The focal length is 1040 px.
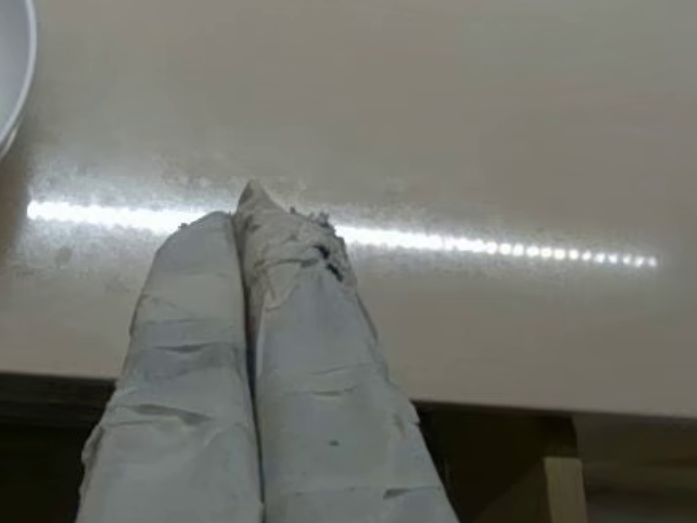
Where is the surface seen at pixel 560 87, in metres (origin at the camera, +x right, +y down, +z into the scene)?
(0.078, -0.066, 0.419)

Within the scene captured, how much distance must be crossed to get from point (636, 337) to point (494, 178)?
0.077 metres

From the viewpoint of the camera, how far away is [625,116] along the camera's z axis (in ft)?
1.394

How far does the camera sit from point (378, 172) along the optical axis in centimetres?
38.8

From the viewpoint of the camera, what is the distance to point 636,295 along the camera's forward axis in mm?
406

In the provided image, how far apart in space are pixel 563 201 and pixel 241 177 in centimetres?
12.2

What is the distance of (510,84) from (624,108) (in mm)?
46

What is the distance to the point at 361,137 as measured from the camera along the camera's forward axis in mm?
390

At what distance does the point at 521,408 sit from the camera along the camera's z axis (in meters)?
0.385

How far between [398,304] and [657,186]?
0.115 m

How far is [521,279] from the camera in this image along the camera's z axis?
395 millimetres

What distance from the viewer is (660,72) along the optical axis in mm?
434

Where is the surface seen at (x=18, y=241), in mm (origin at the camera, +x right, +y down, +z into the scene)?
(-113, -7, 342)

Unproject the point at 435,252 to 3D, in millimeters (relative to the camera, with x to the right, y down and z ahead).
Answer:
(29, -3, 387)

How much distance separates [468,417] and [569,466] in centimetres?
5.9

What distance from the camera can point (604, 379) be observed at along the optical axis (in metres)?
0.394

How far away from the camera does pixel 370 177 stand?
1.269 ft
